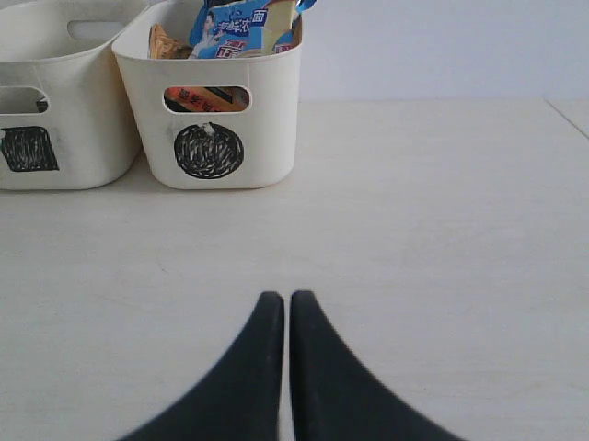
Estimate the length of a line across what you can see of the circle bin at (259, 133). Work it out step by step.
Actual span ≈ 15.5 cm
Edges: (129, 95), (297, 95)
Apparent span = 297 - 129 = 168 px
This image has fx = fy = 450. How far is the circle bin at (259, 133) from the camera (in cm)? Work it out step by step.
Distance = focal length * actual span / apparent span = 450 * 15.5 / 168 = 41.5 cm
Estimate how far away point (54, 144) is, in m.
0.439
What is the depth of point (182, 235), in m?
0.418
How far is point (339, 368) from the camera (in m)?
0.080
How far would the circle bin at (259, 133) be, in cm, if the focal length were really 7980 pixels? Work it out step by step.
Distance = focal length * actual span / apparent span = 7980 * 15.5 / 168 = 736.2 cm
